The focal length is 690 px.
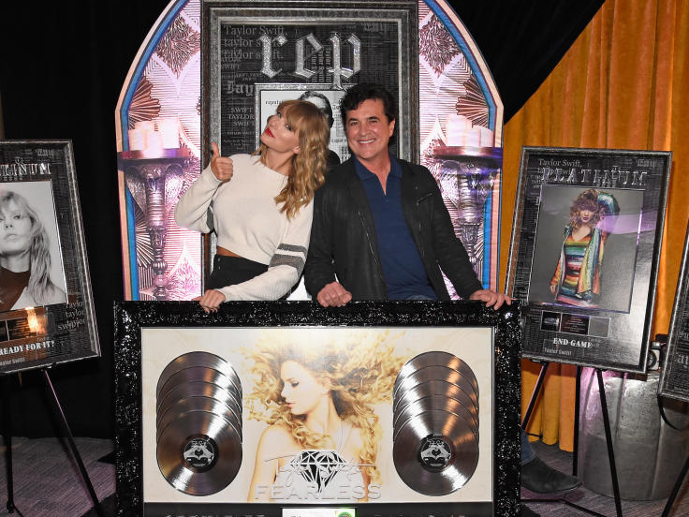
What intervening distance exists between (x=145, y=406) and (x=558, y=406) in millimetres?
2316

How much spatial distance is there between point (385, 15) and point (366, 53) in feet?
0.55

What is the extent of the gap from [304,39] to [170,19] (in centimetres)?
53

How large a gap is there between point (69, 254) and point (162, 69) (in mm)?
818

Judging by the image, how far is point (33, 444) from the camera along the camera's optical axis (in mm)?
3478

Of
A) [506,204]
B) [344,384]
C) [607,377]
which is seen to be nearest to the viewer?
[344,384]

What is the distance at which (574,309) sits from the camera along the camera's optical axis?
2523mm

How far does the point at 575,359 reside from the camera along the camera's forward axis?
99.5 inches

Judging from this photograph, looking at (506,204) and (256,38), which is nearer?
(256,38)

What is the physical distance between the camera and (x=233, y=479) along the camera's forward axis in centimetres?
192

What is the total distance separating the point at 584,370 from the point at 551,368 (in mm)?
420

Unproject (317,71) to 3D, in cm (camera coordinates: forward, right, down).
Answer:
(267, -10, -72)

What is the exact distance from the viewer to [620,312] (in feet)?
8.16

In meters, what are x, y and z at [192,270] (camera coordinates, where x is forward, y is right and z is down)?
(2.73, -0.61, 0.05)

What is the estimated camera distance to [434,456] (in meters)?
1.94

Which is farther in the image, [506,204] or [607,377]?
[506,204]

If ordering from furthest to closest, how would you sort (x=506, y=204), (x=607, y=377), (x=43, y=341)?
(x=506, y=204) → (x=607, y=377) → (x=43, y=341)

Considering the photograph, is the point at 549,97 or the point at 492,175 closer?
the point at 492,175

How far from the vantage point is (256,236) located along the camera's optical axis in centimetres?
228

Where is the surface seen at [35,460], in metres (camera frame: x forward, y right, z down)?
(3.27, -1.49, 0.97)

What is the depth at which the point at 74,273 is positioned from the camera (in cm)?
244

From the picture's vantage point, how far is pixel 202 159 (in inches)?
106

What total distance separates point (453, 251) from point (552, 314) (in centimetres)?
46
